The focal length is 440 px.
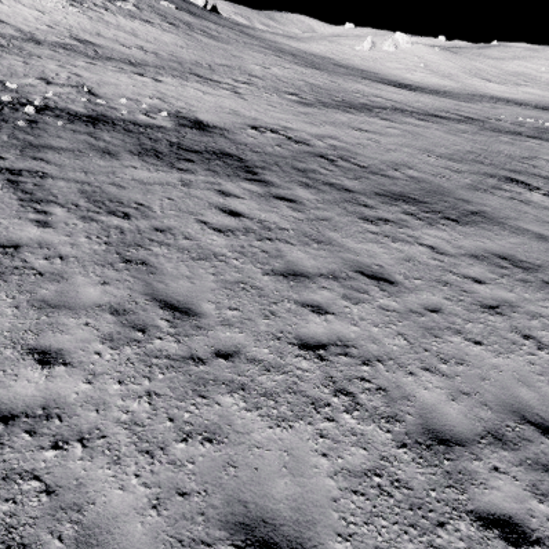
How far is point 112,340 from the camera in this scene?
650cm

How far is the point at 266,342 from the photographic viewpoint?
22.5 feet

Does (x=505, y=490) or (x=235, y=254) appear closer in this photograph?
(x=505, y=490)

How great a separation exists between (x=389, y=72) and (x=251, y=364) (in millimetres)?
68449

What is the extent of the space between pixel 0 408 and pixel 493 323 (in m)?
7.74

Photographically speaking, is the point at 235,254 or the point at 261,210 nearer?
the point at 235,254

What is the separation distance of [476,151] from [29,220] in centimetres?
2043

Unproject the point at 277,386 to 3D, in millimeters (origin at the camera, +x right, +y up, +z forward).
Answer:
(65, -1500, 6102)

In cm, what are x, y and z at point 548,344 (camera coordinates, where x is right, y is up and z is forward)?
(494, -124, 777)

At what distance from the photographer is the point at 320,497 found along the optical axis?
15.8ft

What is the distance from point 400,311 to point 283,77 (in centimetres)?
3133

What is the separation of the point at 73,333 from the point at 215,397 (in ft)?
7.68

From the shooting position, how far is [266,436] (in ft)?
17.7

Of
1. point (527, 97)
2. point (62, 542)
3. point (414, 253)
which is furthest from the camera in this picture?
point (527, 97)

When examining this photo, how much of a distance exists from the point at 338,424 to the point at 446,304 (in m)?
4.02

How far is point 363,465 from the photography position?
5.21 metres

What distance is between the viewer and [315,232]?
34.7ft

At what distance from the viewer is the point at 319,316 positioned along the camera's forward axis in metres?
7.62

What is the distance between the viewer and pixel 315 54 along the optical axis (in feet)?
212

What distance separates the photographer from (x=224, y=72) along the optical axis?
3209 centimetres

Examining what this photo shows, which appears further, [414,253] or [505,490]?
[414,253]

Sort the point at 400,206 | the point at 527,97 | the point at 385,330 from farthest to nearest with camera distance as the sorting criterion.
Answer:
1. the point at 527,97
2. the point at 400,206
3. the point at 385,330

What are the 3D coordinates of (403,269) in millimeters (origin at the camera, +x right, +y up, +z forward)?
(2841, 127, 9521)
